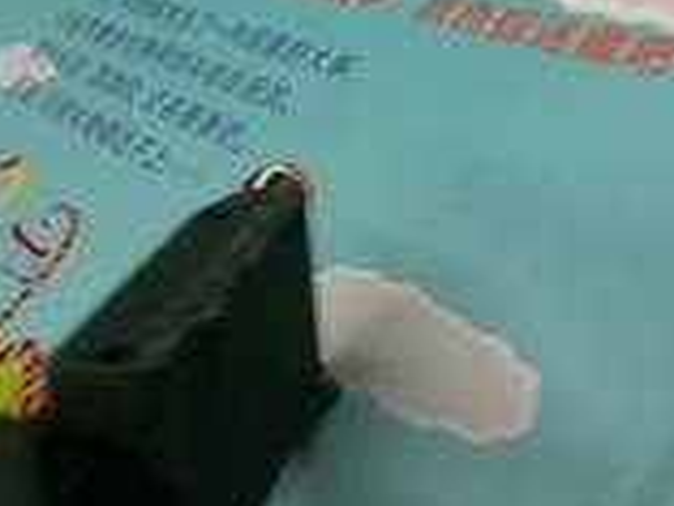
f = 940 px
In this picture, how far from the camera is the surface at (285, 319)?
I'd estimate 0.090 m.
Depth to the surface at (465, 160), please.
That's 0.123 m.
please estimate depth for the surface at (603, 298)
Approximately 0.100 m.
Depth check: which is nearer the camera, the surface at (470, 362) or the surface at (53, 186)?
It's the surface at (470, 362).
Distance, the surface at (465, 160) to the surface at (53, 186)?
The distance is about 0.079 m.
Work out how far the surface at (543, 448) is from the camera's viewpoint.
The depth is 0.095 m.
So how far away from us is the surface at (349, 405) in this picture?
Roughly 0.098 m from the viewpoint.
